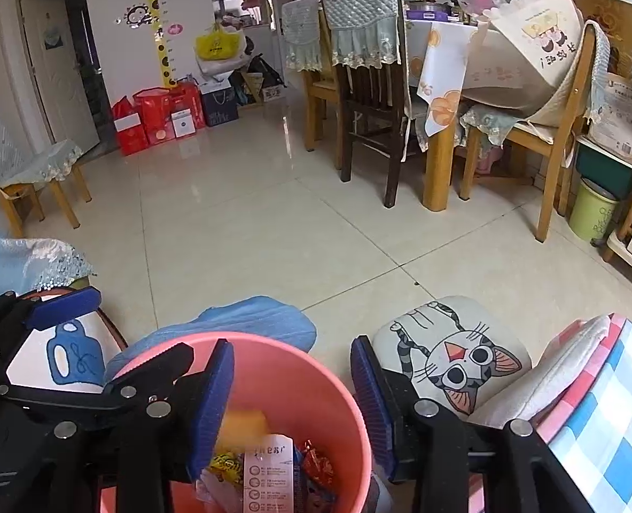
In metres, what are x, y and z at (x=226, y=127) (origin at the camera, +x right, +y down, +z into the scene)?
(-0.735, -1.090, 2.535)

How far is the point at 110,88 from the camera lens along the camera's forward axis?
2188 millimetres

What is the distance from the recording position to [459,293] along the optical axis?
3.196 ft

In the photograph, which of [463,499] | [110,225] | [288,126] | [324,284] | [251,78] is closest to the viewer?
[463,499]

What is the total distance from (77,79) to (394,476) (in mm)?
4031

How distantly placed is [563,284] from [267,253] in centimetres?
113.0

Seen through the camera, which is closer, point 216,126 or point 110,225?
point 110,225

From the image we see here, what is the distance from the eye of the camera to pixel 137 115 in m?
2.21

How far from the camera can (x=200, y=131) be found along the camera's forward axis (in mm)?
2548

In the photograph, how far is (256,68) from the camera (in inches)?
113.91

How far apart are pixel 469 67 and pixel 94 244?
1819 millimetres

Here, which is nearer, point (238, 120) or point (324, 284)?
point (324, 284)

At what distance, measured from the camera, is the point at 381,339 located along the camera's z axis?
55.5 cm

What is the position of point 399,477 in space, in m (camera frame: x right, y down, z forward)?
(0.021, 0.051, 0.062)

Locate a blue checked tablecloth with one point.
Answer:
[628, 428]

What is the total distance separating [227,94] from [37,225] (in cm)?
191.0

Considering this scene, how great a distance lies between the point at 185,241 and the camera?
1289 mm

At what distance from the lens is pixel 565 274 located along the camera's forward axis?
98.6 centimetres
